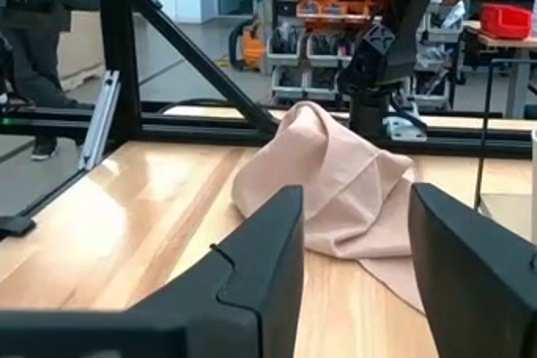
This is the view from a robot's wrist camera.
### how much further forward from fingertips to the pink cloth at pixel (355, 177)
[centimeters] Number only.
35.1

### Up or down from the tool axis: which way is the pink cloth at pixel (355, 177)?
down

